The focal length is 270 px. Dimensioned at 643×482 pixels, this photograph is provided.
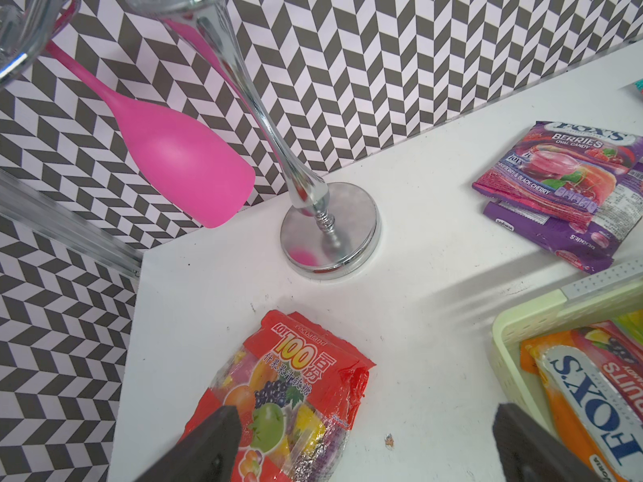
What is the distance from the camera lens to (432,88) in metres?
0.427

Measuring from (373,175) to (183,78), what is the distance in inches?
11.41

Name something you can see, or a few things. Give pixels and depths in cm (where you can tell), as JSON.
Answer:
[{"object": "red candy bag", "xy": [299, 375], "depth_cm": 27.6}, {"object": "chrome glass rack", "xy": [330, 233]}]

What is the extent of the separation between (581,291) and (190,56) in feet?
1.517

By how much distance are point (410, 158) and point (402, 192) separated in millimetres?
67

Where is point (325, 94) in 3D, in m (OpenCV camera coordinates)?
(0.009, -0.198, 0.405)

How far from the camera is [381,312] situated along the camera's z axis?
1.103ft

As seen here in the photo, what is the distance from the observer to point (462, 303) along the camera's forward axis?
30.7cm

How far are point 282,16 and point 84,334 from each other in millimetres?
479

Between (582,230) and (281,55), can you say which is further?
(281,55)

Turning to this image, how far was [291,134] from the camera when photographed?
1.438ft

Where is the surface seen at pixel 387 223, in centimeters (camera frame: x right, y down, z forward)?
(10.3, -2.3, 40.3)

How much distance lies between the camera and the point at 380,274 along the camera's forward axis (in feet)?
1.194

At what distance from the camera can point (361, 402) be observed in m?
0.292

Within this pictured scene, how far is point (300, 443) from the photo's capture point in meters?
0.238

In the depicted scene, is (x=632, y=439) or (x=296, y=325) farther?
(x=296, y=325)

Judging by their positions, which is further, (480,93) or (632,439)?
(480,93)

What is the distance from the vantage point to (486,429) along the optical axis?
0.240 metres
